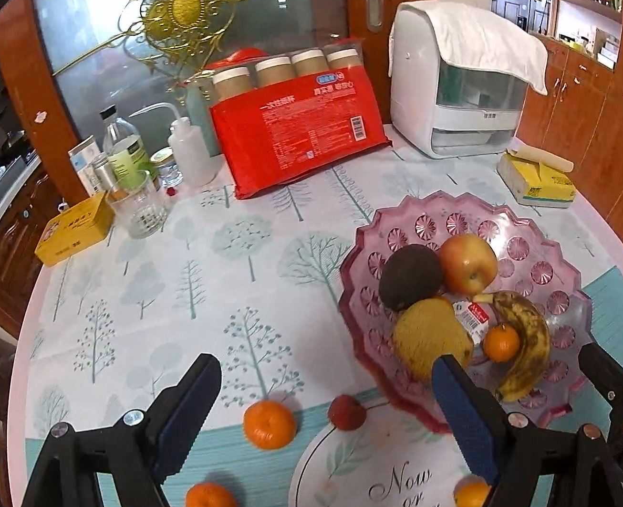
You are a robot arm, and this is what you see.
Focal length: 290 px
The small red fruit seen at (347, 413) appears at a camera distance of 21 centimeters.
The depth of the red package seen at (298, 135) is 42 centimeters.
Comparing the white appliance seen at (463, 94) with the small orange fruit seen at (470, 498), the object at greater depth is the white appliance.
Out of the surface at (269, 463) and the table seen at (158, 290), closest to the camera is the surface at (269, 463).
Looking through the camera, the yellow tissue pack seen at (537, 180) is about 37 centimeters away.
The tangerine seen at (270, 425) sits 21 centimeters from the camera.
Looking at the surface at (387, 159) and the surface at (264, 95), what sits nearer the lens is the surface at (264, 95).
